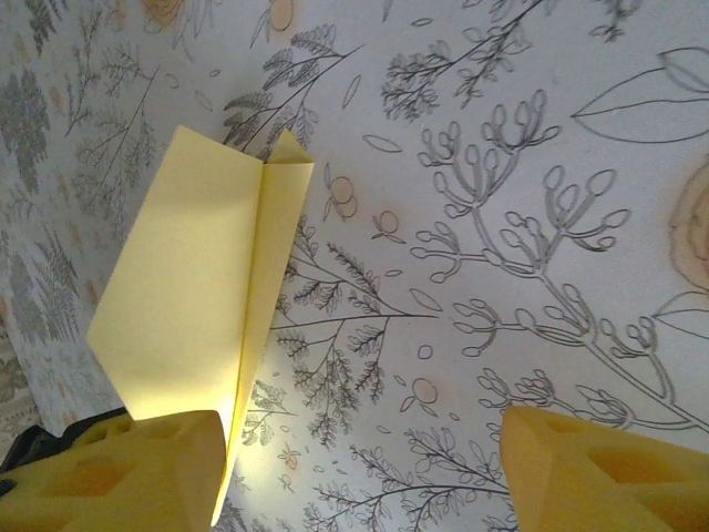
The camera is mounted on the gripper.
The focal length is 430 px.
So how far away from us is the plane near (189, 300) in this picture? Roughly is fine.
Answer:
6 in
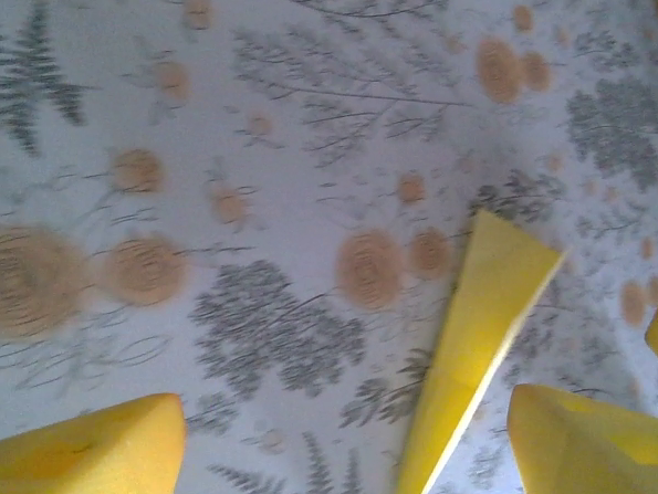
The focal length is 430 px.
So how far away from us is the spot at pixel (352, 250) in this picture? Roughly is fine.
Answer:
9 in
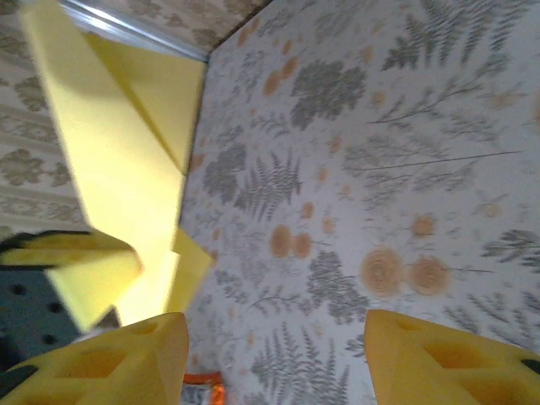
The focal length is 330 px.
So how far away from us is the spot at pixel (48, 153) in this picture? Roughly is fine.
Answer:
24 in
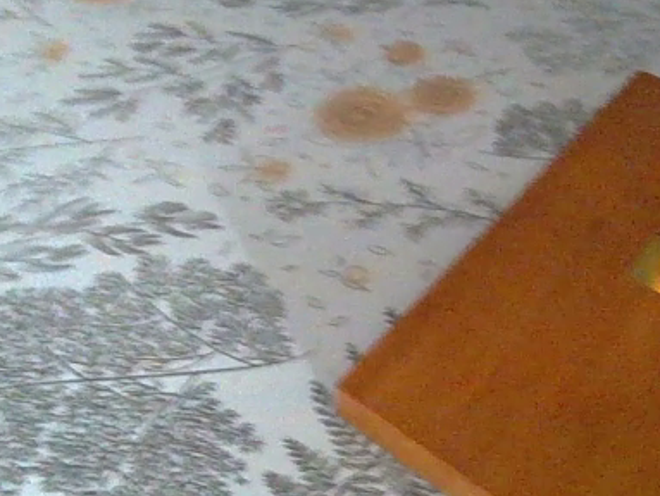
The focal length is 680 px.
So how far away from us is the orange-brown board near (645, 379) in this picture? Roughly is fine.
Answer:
7 in
